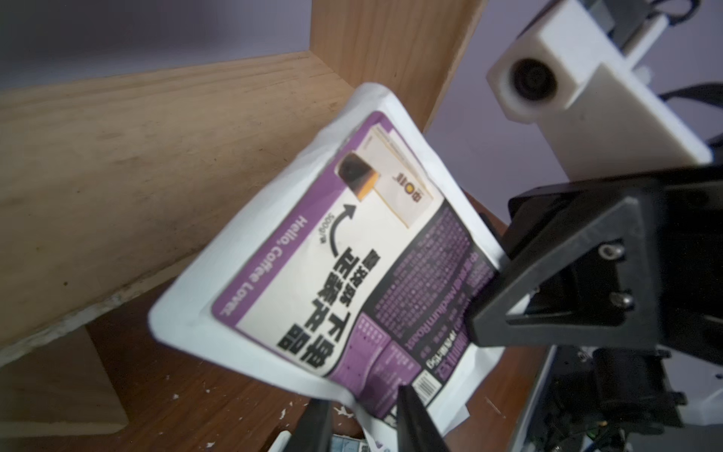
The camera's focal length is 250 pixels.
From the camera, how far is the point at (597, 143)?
Estimated at 118 millimetres.
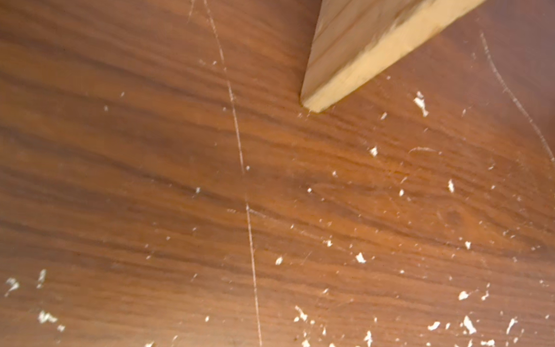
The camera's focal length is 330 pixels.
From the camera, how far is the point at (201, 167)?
Estimated at 175 millimetres.
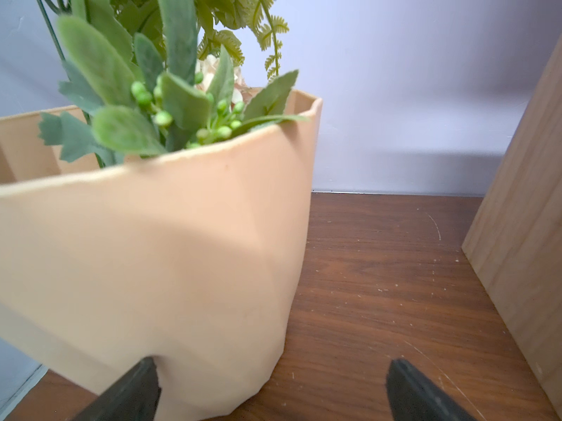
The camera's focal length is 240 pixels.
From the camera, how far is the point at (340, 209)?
Estimated at 398 millimetres.
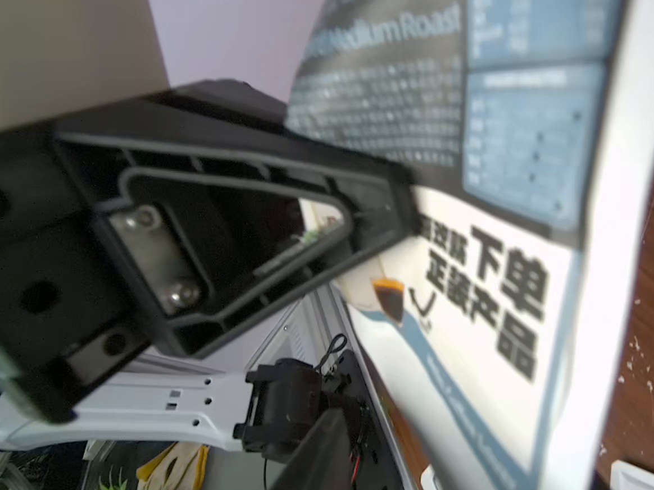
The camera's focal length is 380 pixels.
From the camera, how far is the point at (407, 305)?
Estimated at 91 millimetres.
